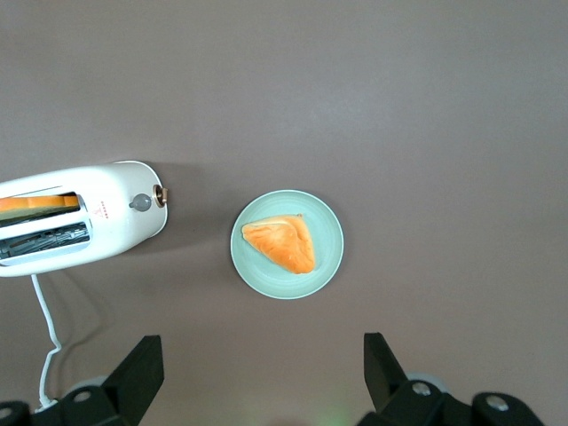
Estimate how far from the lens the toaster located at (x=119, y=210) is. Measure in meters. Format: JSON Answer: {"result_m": 0.448}
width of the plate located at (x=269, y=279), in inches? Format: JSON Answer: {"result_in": 7.9}
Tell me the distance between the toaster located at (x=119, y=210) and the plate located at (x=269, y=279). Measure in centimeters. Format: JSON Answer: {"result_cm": 28.8}
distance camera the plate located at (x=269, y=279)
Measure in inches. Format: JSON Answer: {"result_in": 24.7}
